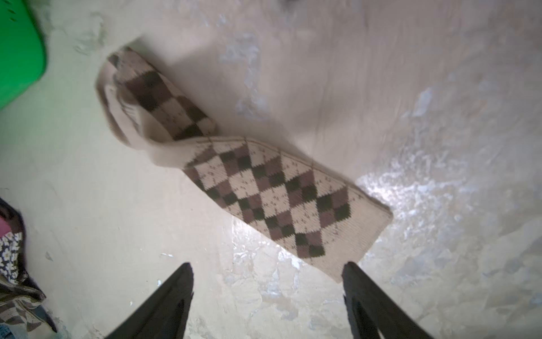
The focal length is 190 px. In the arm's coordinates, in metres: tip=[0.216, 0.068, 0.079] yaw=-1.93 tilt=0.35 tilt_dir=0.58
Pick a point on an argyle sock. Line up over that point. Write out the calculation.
Argyle sock: at (269, 193)
Going straight down, the gripper lands at: (293, 210)
Error right in the picture ≈ -0.021 m
Error up in the picture ≈ 0.013 m
Picture right, in the arm's axes = (cos(yaw), sin(yaw)) = (cos(-1.93), sin(-1.93)) = (-0.352, -0.936)
Picture up, in the arm's axes = (-sin(yaw), cos(yaw)) = (0.936, -0.352)
Move = error right · picture right + error up · picture up = -0.021 · (-0.352, -0.936) + 0.013 · (0.936, -0.352) = (0.020, 0.015) m
Goal = tip + move = (0.216, 0.068) + (0.020, 0.015) = (0.236, 0.083) m
Length of the move = √(0.020² + 0.015²) = 0.025 m
Lined up before the move (within 0.02 m)? 0.025 ≥ 0.02, so no
